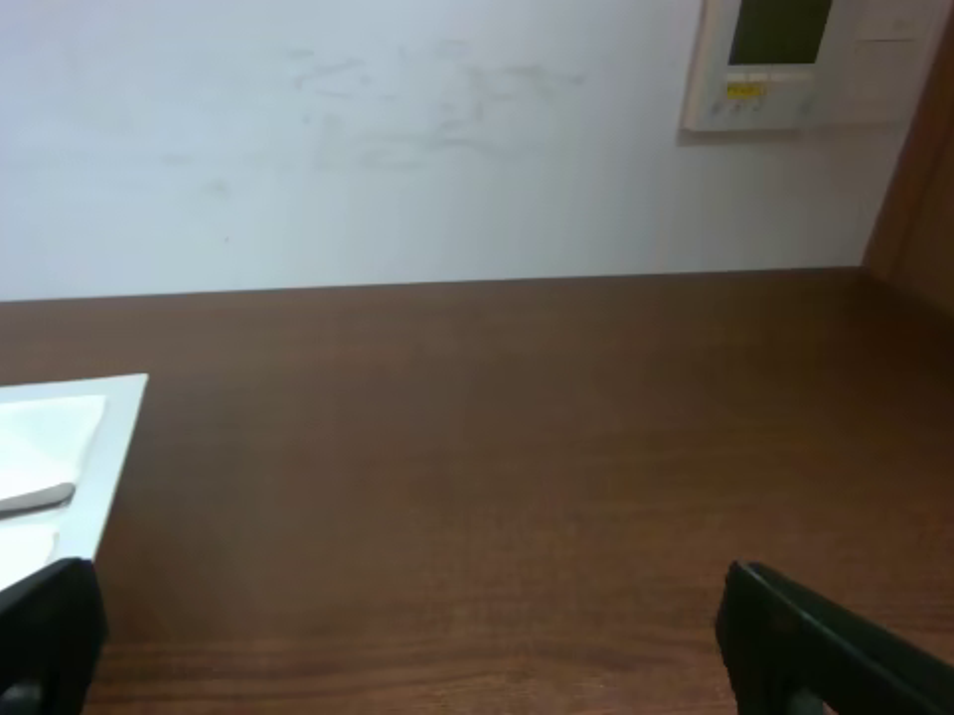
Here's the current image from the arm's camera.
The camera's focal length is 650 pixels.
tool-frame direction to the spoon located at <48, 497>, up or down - down
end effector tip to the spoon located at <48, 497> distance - 32.8 cm
